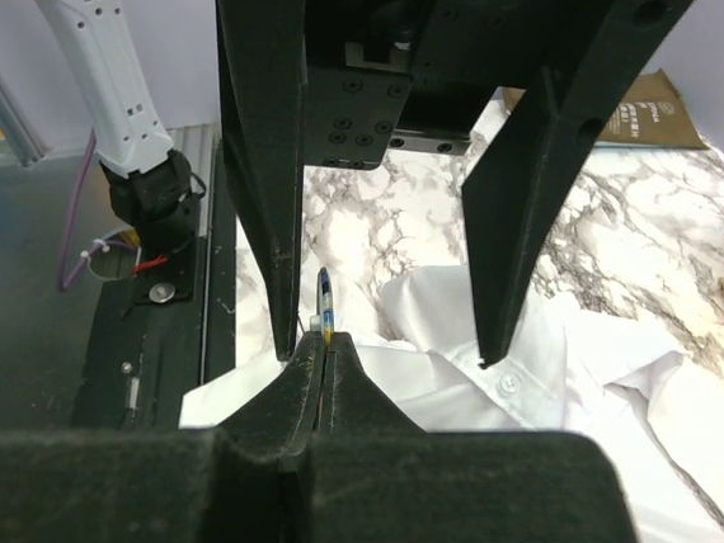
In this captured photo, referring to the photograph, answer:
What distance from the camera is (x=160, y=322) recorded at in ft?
1.83

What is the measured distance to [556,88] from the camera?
0.14 metres

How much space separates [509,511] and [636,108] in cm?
85.7

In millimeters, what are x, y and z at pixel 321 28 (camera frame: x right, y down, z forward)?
(-12, -71, 145)

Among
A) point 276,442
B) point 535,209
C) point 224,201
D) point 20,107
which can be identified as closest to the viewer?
point 276,442

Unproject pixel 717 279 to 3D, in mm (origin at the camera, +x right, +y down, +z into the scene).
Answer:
(402, 9, 569)

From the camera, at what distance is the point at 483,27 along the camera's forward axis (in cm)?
14.1

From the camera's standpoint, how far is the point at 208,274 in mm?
611

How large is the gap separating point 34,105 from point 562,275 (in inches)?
31.82

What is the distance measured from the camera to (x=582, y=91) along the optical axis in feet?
0.45

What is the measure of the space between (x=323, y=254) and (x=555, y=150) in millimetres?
486

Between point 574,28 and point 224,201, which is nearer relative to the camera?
point 574,28

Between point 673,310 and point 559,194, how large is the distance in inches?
18.99

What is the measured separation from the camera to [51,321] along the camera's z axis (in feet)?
1.85

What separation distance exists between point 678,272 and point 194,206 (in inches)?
24.15

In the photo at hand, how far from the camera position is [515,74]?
0.515ft

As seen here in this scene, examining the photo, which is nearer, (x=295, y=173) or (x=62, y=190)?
(x=295, y=173)

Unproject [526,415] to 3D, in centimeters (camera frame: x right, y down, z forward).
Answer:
(10.0, 8.7, 30.3)

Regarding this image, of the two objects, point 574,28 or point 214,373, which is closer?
point 574,28

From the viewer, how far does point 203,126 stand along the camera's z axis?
2.753ft

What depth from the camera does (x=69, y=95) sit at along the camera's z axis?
30.01 inches

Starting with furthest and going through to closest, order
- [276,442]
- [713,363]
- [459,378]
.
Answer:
1. [713,363]
2. [459,378]
3. [276,442]

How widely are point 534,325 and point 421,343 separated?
13.5 centimetres
